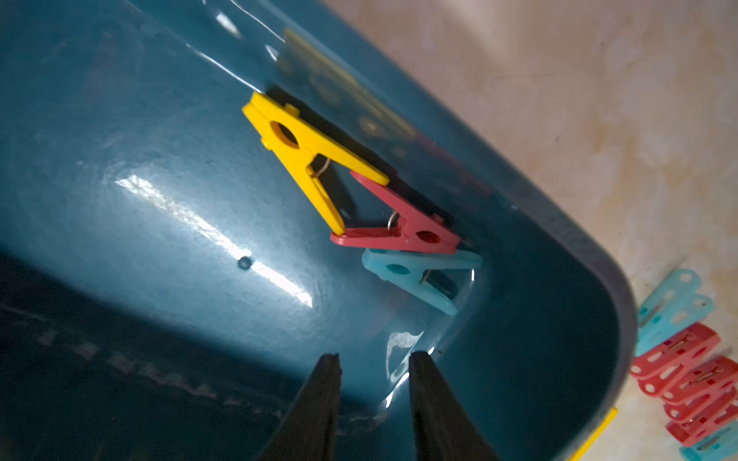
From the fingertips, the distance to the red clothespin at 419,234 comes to 55 mm.
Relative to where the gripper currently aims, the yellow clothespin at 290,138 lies 31 mm left and 72 mm up.
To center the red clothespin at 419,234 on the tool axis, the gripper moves 21 mm right and 34 mm up.
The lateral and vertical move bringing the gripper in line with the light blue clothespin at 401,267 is 14 mm right and 17 mm up.
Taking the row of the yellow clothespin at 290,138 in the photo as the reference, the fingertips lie below it.
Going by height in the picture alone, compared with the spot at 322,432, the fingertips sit higher.
